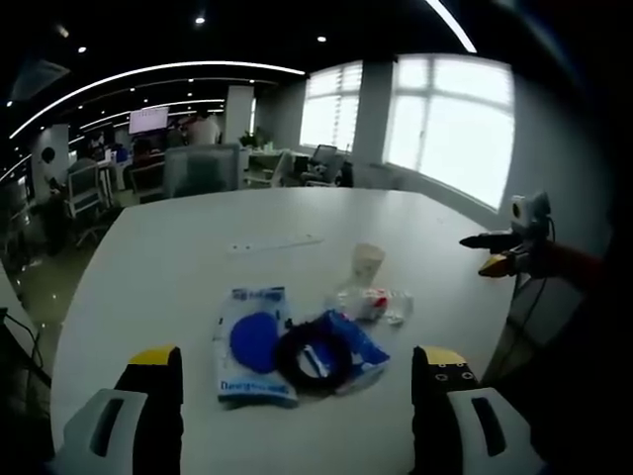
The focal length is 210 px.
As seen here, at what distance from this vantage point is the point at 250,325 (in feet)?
1.07

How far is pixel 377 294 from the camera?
1.220ft

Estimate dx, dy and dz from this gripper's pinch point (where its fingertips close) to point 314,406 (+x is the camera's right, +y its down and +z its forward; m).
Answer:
(0.011, 0.162, 0.101)

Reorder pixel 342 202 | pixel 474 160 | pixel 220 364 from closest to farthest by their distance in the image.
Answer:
pixel 220 364 < pixel 342 202 < pixel 474 160

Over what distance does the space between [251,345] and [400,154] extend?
9.780 feet

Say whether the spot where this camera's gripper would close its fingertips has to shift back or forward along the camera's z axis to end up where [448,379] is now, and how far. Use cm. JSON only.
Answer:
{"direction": "back", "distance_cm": 6.2}

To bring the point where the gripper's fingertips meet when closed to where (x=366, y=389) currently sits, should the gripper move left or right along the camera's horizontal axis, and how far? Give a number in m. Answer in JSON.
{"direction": "right", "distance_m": 0.090}

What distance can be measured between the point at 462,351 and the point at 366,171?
2897mm

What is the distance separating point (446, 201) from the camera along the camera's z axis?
1996 millimetres

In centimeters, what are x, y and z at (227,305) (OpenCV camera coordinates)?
(-15.2, 10.7, 37.0)

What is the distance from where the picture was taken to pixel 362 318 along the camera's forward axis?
0.38m

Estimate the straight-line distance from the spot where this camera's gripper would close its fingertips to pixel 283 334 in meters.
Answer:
0.21

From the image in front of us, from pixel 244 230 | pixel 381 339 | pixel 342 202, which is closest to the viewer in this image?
pixel 381 339

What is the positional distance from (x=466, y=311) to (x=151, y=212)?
119.4cm

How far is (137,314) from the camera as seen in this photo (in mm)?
298

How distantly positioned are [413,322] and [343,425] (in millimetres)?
260

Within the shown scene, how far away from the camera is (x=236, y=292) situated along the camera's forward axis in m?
0.39

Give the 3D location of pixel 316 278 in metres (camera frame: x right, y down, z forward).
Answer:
(0.019, 0.067, 0.479)

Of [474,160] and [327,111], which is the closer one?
[474,160]

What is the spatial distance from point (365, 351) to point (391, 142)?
121.54 inches

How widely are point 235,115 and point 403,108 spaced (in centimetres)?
424.2

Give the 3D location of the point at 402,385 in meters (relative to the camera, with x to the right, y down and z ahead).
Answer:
(0.149, 0.214, 0.253)

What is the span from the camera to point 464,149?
1.66 m

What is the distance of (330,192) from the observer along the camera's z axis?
1.20m

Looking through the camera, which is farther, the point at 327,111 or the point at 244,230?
the point at 327,111

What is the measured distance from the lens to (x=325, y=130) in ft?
11.89

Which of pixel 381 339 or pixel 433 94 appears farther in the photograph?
pixel 433 94
